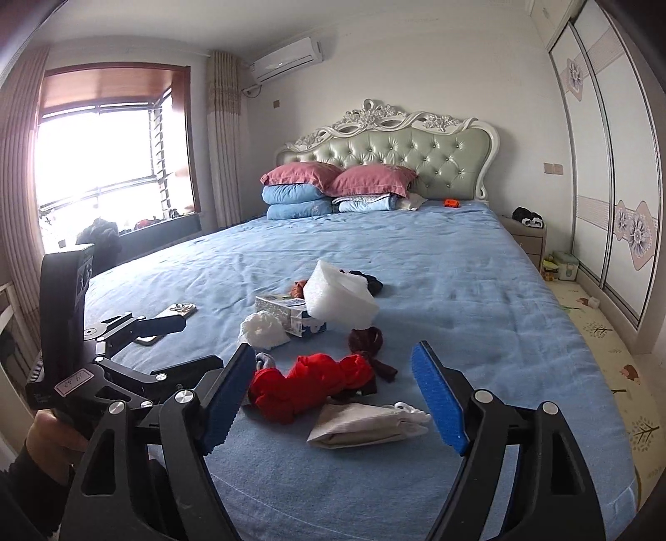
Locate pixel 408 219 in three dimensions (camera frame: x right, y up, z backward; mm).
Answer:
(400, 315, -1272)

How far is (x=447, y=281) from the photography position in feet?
1.569

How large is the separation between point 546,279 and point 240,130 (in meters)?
3.292

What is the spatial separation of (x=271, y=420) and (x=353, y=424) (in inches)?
3.52

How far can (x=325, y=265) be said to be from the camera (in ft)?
1.195

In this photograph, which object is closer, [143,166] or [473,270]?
[473,270]

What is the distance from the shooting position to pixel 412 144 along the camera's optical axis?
1817mm

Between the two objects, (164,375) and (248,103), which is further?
(248,103)

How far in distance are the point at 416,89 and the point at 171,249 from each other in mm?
2287

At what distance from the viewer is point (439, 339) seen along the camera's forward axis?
30.2 centimetres

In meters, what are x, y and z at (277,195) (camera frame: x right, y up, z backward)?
(-0.445, 0.691, -1.985)

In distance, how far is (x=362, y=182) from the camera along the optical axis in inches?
67.05

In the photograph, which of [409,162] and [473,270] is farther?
[409,162]

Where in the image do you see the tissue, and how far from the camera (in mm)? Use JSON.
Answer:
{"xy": [264, 328], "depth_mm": 323}

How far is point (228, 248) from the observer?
43.44 inches

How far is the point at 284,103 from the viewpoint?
2.249 m

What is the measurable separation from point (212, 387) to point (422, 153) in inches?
85.40

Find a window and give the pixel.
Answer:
(104, 158)

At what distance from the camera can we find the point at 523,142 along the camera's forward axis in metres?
1.424
